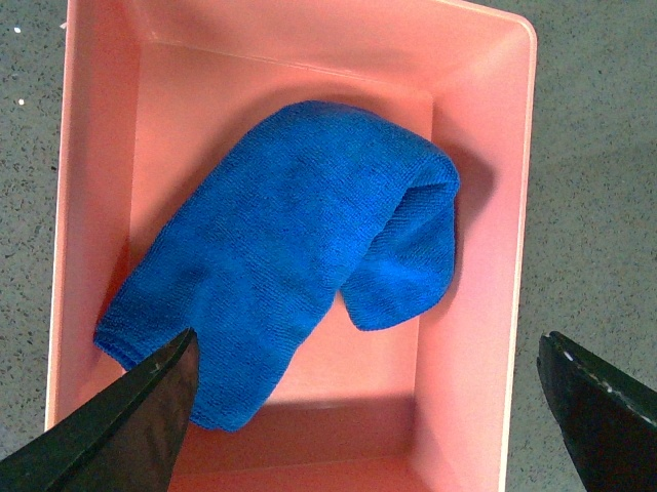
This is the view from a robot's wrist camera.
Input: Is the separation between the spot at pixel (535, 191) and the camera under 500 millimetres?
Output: Yep
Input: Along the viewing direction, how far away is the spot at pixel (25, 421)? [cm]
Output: 25.0
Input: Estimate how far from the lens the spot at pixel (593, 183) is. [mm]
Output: 392
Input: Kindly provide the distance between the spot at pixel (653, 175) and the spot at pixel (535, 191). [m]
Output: 0.155
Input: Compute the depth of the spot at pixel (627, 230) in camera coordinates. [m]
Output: 0.404
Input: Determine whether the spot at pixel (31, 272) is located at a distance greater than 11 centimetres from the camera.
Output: Yep
